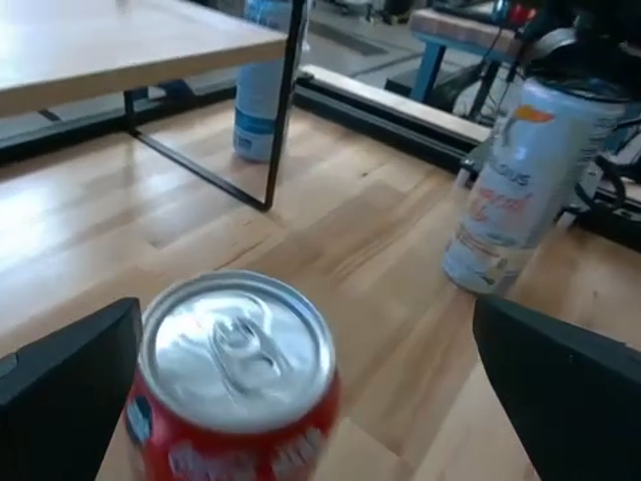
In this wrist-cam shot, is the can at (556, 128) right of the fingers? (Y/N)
Y.
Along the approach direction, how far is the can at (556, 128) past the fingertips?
6 inches.
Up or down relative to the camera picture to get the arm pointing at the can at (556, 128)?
Up.
